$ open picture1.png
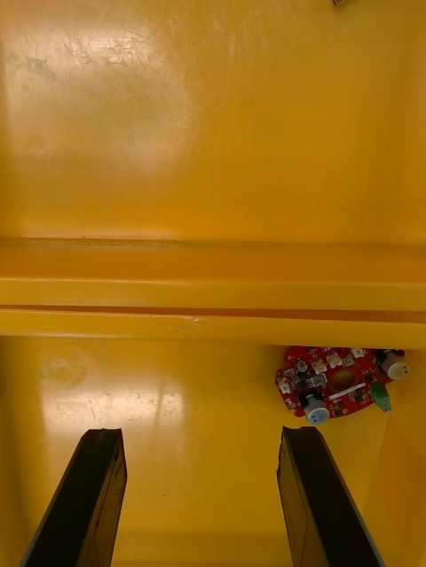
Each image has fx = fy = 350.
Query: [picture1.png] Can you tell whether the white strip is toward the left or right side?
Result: right
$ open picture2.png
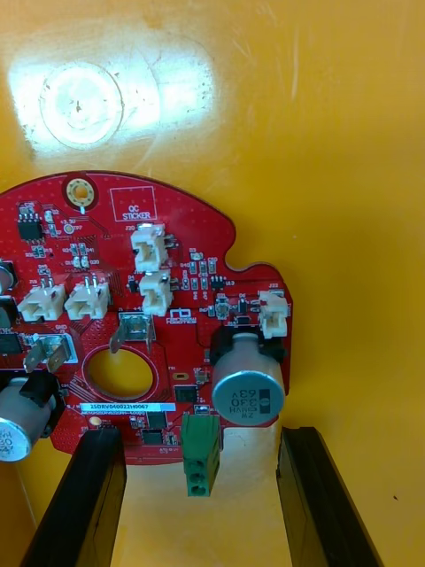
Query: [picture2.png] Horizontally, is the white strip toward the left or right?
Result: left
